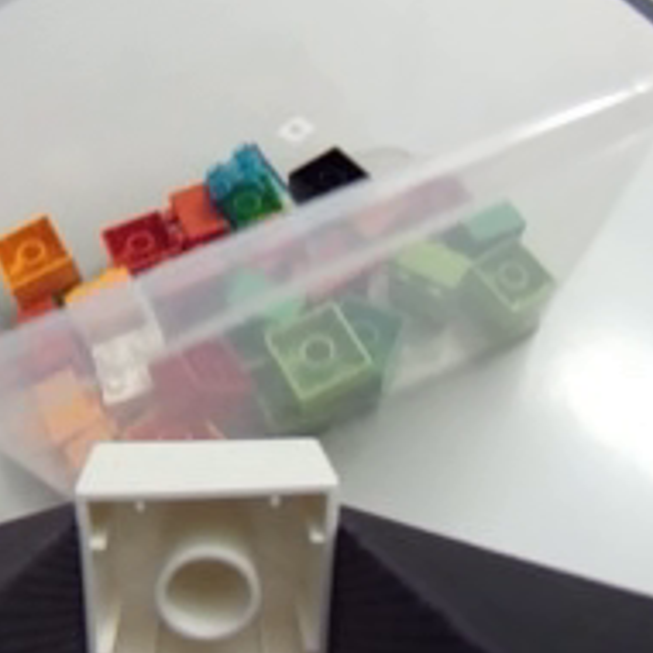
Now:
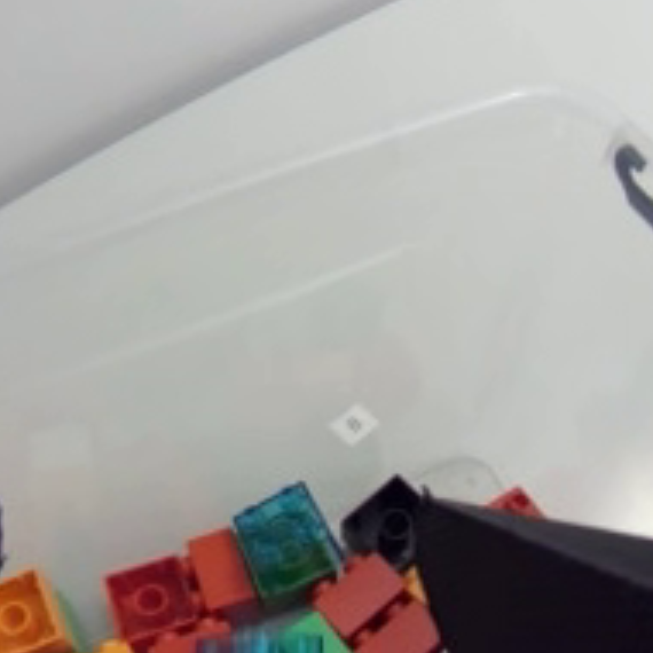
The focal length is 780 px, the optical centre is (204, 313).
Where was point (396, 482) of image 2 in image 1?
[334, 151]
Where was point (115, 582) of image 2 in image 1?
[110, 235]
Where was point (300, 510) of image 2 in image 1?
[256, 165]
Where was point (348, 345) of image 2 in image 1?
[285, 6]
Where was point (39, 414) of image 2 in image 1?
[63, 45]
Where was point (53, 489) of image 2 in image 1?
[68, 119]
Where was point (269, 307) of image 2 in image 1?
out of view
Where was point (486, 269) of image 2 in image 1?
out of view
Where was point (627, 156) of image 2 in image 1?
out of view
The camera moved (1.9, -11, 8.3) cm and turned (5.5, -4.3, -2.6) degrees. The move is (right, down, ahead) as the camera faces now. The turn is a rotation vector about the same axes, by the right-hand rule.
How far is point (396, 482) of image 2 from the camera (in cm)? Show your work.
In image 1: (334, 151)
Lens distortion: too large to triangulate
Estimated depth ~ 30.6 cm
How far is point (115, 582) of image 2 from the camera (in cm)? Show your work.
In image 1: (110, 235)
Lens distortion: too large to triangulate
Estimated depth ~ 29.5 cm
